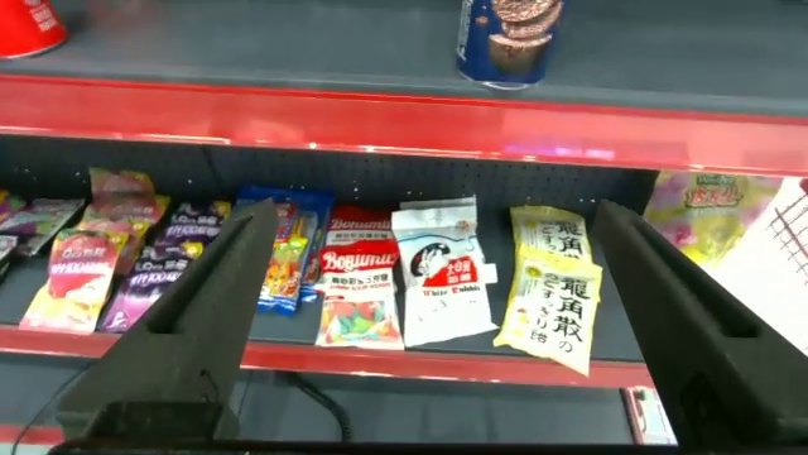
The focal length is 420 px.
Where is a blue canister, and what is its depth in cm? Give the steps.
Position in the image: (509, 27)
Edge pixels: (458, 44), (549, 44)
Size in pixels = 549 − 458 = 91 px
Actual size ≈ 5.9 cm
Depth = focal length × actual size ÷ size in pixels = 420 × 5.9 ÷ 91 = 27.2 cm
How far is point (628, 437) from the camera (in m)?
0.908
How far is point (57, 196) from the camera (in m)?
0.830
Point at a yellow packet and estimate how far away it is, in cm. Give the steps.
Position in the image: (548, 228)
Edge pixels: (513, 224), (586, 237)
Size in pixels = √((586 − 513)² + (237 − 224)²) = 74 px
Actual size ≈ 12.7 cm
Depth = focal length × actual size ÷ size in pixels = 420 × 12.7 ÷ 74 = 72.1 cm
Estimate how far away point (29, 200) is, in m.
0.791
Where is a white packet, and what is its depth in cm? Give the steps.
Position in the image: (447, 272)
Edge pixels: (439, 209), (452, 337)
Size in pixels = √((452 − 439)² + (337 − 209)²) = 129 px
Actual size ≈ 20.8 cm
Depth = focal length × actual size ÷ size in pixels = 420 × 20.8 ÷ 129 = 67.7 cm
